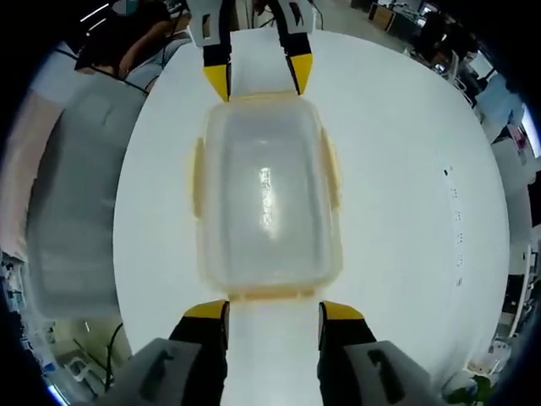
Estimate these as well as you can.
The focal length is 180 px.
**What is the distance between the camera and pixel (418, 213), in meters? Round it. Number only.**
0.20

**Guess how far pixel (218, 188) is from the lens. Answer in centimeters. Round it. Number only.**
21

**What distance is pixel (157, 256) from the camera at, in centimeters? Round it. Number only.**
19

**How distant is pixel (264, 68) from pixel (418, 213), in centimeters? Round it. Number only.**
36

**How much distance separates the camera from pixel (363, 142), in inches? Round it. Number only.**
8

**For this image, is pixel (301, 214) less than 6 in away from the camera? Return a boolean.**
False

